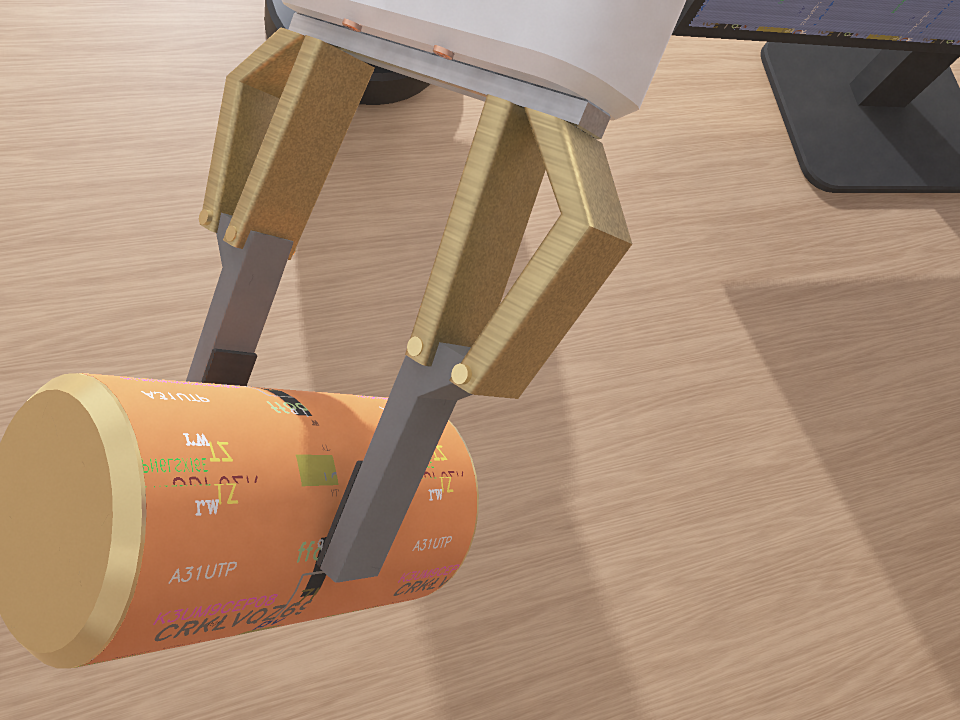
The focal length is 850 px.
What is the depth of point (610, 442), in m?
0.60
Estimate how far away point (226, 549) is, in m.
0.19
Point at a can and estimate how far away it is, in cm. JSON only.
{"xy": [199, 514], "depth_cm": 18.4}
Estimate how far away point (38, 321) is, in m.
0.52
